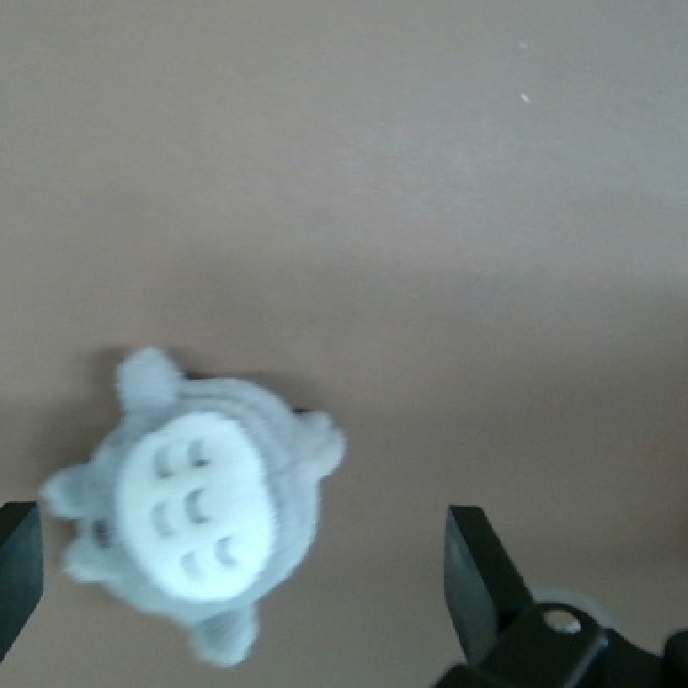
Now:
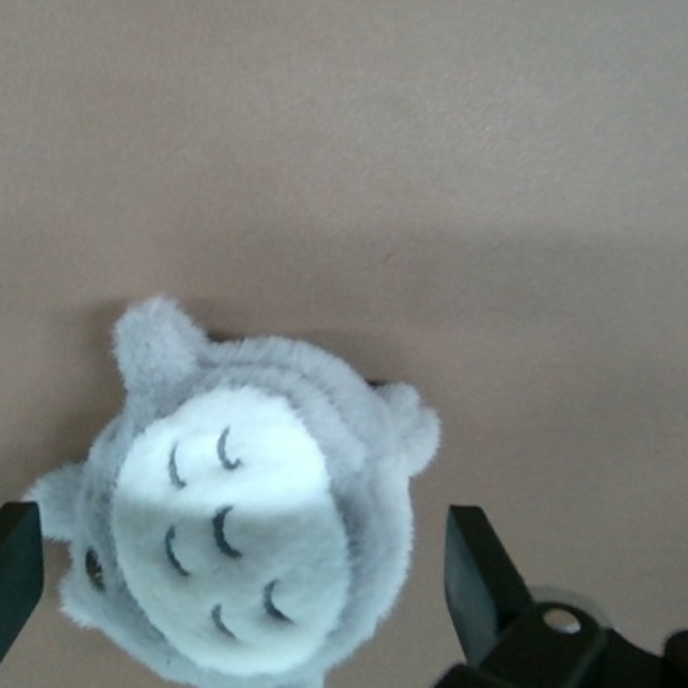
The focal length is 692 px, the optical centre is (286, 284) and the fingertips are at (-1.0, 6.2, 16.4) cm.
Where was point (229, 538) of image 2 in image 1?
[198, 509]
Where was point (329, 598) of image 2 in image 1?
[260, 550]
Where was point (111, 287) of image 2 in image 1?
[113, 337]
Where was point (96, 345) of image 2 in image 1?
[102, 378]
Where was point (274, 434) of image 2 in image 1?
[229, 444]
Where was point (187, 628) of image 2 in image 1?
[167, 569]
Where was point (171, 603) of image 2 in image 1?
[156, 553]
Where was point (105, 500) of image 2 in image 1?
[109, 487]
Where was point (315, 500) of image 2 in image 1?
[254, 487]
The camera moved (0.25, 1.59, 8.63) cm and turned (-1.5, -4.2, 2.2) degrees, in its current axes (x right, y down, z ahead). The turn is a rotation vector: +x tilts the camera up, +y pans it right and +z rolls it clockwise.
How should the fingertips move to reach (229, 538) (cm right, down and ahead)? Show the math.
Match in image 1: (198, 509)
Lens distortion: small
With the camera's turn undone = (198, 509) rotated by (1.5, 4.2, -2.2) degrees = (258, 490)
Disparity in y = 490 - 538 = -48 px
Pixels from centre = 490 - 284 = 206 px
Depth = (focal length * move down - pixels from centre * move ahead) / disparity = (692 * 1.59 - 206 * 8.63) / (-48) = (1100.28 - 1777.78) / (-48) = -677.5 / (-48) = 14.1 cm
Right of the camera = (x - centre x) * depth / focal length = (229 - 286) * 14.1 / 692 = -1.2 cm
Down from the camera = (y - centre y) * depth / focal length = (538 - 284) * 14.1 / 692 = 5.2 cm
From the fingertips = (right, down, depth) - fingertips = (-1.2, 5.2, 14.1) - (-1.0, 6.2, 16.4) = (-0.2, -1.0, -2.3) cm
Would closing now pinch that exact spot? maybe
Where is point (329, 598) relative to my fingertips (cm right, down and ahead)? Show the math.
Match in image 1: (260, 550)
Lens distortion: small
With the camera's turn undone = (260, 550) rotated by (1.5, 4.2, -2.2) degrees = (321, 529)
Disparity in y = 529 - 598 = -69 px
Pixels from centre = 529 - 284 = 245 px
Depth = (focal length * move down - pixels from centre * move ahead) / disparity = (692 * 1.59 - 245 * 8.63) / (-69) = (1100.28 - 2114.35) / (-69) = -1014.07 / (-69) = 14.7 cm
Right of the camera = (x - centre x) * depth / focal length = (329 - 286) * 14.7 / 692 = 0.9 cm
Down from the camera = (y - centre y) * depth / focal length = (598 - 284) * 14.7 / 692 = 6.7 cm
From the fingertips = (right, down, depth) - fingertips = (0.9, 6.7, 14.7) - (-1.0, 6.2, 16.4) = (1.9, 0.5, -1.7) cm
Would closing now pinch that exact spot? yes
